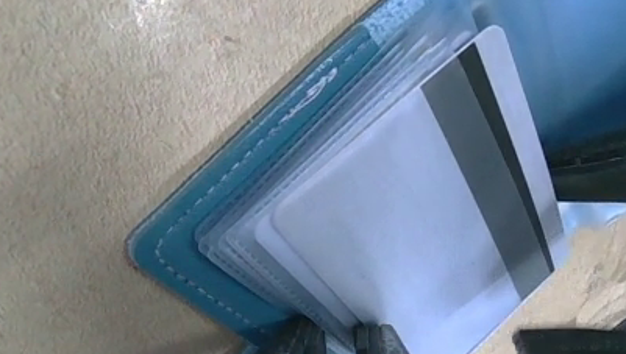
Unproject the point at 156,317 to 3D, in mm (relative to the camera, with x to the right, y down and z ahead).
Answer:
(-30, 27, 131)

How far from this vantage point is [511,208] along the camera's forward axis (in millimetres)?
151

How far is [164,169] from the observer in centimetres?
11.7

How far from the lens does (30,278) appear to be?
11.4cm

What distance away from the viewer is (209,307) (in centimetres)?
13.2

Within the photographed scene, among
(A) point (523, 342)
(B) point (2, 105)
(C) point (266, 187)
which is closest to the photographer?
(B) point (2, 105)

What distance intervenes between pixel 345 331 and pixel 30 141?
7.7 cm

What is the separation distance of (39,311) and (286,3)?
6.7cm

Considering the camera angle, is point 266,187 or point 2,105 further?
point 266,187

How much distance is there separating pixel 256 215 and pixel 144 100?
0.028m

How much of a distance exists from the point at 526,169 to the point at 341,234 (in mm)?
46

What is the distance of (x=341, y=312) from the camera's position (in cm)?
14.4

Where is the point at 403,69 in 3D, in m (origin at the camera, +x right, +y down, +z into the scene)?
(0.017, -0.020, 0.124)

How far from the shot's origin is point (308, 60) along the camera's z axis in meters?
0.120

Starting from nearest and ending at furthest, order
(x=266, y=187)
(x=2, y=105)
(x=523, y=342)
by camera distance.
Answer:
1. (x=2, y=105)
2. (x=266, y=187)
3. (x=523, y=342)

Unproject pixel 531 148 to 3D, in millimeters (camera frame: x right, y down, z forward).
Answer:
(47, -6, 143)

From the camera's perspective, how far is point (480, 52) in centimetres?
12.4

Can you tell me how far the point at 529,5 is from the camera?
132mm

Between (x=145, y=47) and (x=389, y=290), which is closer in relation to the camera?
(x=145, y=47)

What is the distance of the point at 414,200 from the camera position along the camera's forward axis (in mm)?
136

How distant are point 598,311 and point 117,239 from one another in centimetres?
18.4

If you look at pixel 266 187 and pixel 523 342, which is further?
pixel 523 342
